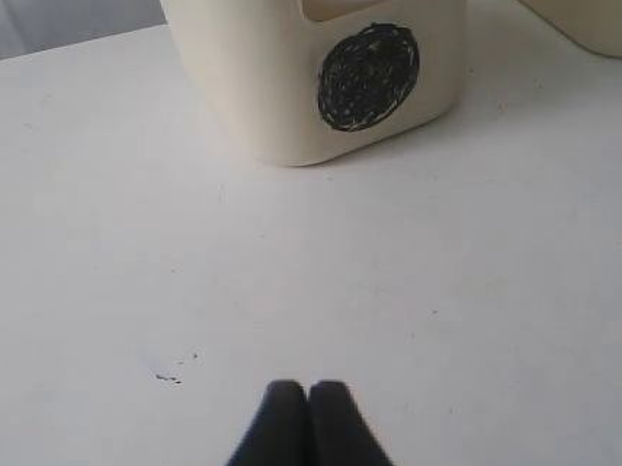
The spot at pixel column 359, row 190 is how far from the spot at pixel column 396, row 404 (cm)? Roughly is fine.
roughly 16 cm
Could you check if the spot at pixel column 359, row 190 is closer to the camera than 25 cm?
no
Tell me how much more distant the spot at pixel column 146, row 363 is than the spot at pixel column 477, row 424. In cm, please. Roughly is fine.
roughly 5 cm
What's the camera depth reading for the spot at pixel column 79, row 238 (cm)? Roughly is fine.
roughly 43 cm
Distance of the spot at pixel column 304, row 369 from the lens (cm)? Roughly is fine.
roughly 32 cm
